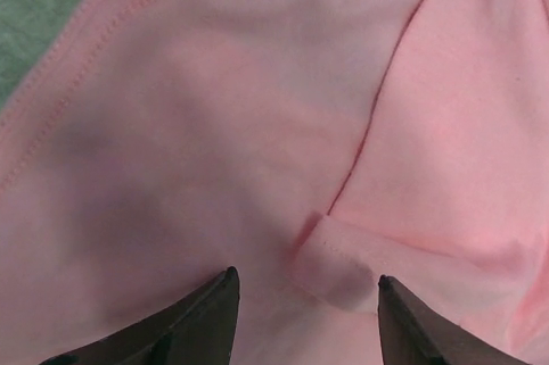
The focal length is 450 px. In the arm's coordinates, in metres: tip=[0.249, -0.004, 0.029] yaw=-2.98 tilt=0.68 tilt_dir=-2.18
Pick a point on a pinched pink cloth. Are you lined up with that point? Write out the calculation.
Pinched pink cloth: pixel (320, 124)
Going straight down, the gripper lands at: (285, 261)
Error right in the picture: about 0.012 m
Error up in the picture: about 0.049 m
Picture right, in the arm's axes = (cos(yaw), sin(yaw)) = (cos(-2.98), sin(-2.98)) = (-0.987, -0.161)
Picture up, in the arm's axes = (-sin(yaw), cos(yaw)) = (0.161, -0.987)
Move = error right * picture right + error up * picture up = 0.012 * (-0.987, -0.161) + 0.049 * (0.161, -0.987) = (-0.004, -0.050) m
Target = tip + move = (0.249, -0.004) + (-0.004, -0.050) = (0.245, -0.054) m
Length of the move = sqrt((-0.004)^2 + (-0.050)^2) = 0.050 m
Lined up (within 0.02 m)? 0.050 >= 0.02, so no
